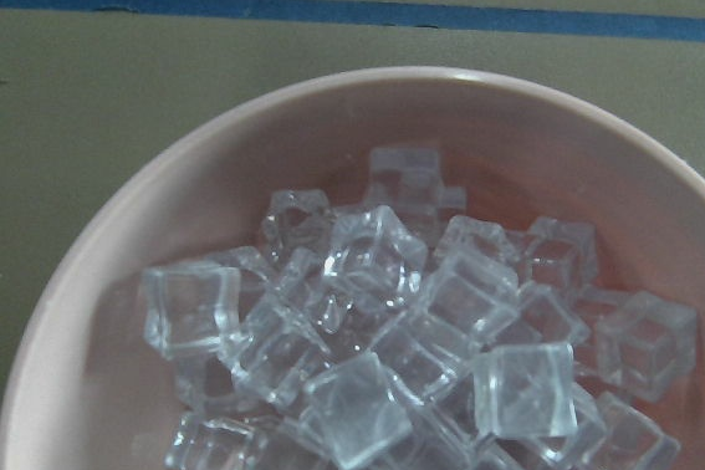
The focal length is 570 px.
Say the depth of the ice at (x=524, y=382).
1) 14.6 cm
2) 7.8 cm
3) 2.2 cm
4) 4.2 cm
1

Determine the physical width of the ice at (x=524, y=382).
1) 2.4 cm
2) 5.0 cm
1

